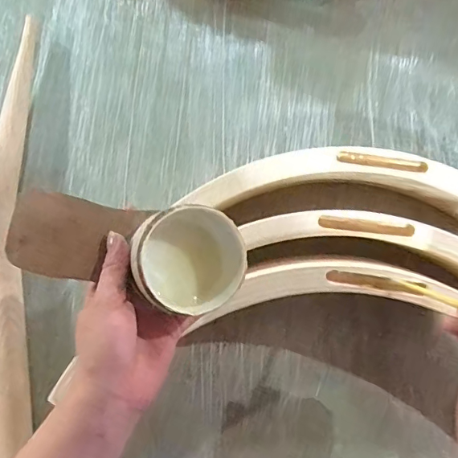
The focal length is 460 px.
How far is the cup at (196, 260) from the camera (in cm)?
34.8
